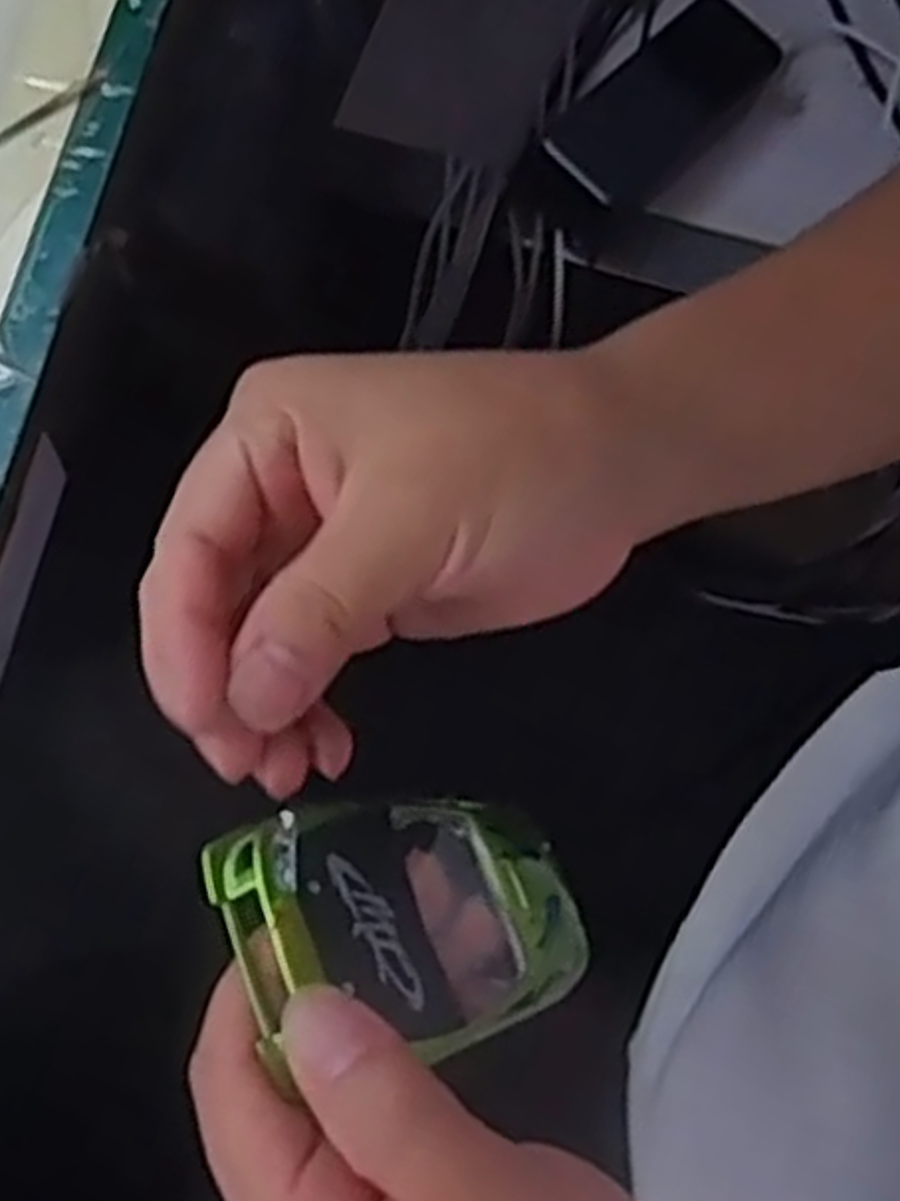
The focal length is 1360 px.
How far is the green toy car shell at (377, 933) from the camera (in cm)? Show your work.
Opposite edges: (239, 978), (557, 869)
Real size ≈ 6.7 cm
Size in pixels = √((557 − 239)² + (978 − 869)²) = 336 px
Depth = focal length × real size / size in pixels = 1360 × 6.7 / 336 = 27.1 cm
